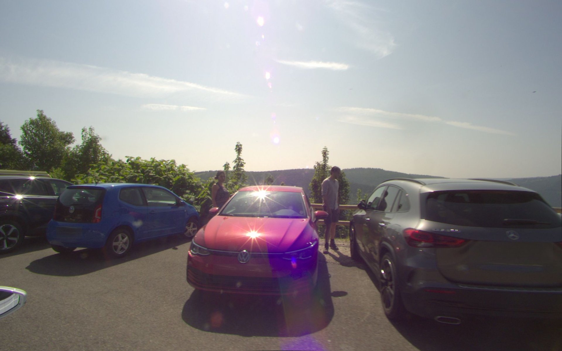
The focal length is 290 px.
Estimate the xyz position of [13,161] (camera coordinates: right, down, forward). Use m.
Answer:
(-27.25, -1.95, 29.29)

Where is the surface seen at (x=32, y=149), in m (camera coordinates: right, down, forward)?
(-23.43, -2.86, 27.09)

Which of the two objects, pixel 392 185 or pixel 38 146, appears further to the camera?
pixel 38 146

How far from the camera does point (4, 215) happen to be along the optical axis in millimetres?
6197

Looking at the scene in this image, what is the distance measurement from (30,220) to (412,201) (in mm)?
7698

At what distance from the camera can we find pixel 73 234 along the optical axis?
537 centimetres

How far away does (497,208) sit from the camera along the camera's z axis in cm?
287

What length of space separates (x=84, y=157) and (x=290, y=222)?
18.6m

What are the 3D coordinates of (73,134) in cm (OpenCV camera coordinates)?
(-2103, -449, 2900)

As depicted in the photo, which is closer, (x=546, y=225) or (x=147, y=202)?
(x=546, y=225)

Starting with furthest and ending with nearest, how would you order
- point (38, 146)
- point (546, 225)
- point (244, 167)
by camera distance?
1. point (38, 146)
2. point (244, 167)
3. point (546, 225)

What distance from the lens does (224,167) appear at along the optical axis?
16.0 m

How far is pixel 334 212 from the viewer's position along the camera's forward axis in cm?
659

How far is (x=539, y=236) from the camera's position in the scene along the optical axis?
8.32 feet

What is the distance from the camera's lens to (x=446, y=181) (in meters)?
3.44

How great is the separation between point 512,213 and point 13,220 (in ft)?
28.4

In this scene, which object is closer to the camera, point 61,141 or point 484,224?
point 484,224

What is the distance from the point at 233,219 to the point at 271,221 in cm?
63

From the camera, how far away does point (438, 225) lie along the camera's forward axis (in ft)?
9.03

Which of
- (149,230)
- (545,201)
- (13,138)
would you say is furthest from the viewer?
(13,138)

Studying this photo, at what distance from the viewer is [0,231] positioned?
594 cm

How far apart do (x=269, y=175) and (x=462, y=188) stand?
511 inches

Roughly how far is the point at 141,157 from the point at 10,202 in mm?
5886
